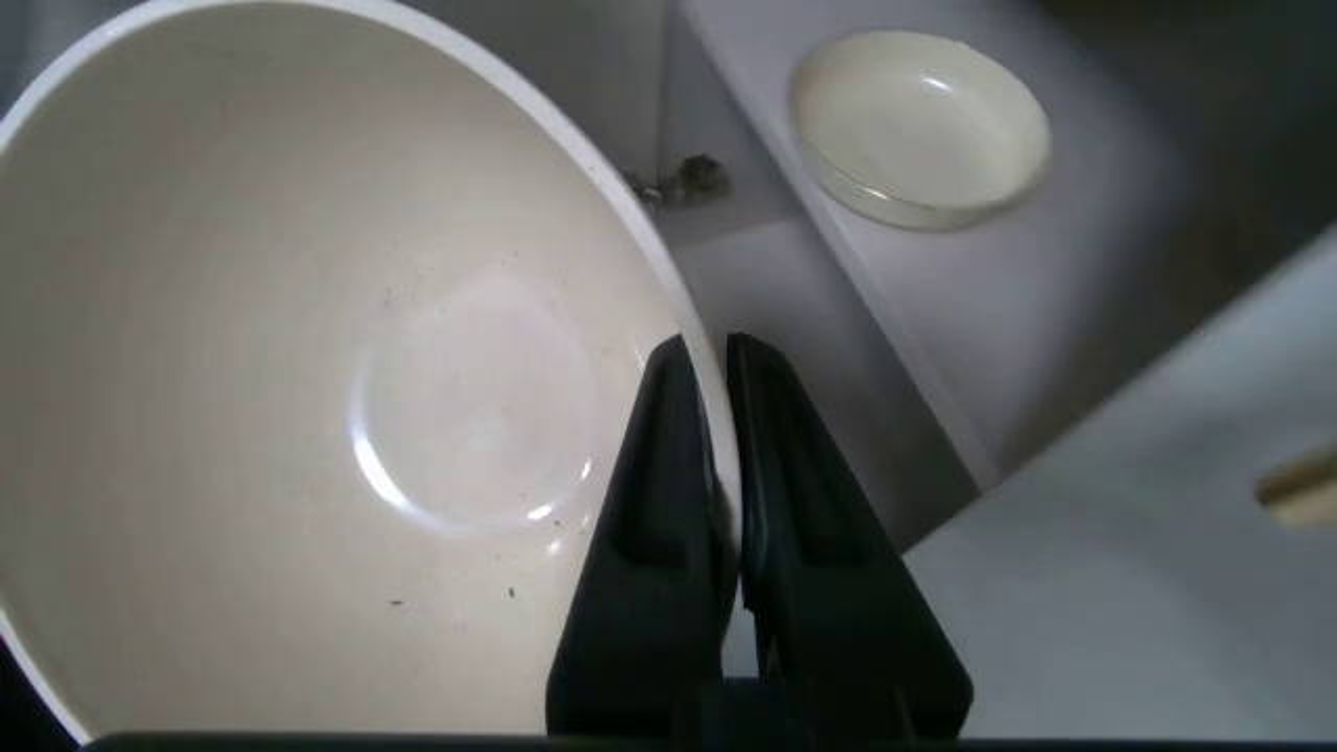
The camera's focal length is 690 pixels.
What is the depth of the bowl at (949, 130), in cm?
37.4
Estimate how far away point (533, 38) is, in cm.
45.2
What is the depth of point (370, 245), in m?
0.152
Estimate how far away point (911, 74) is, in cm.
40.6
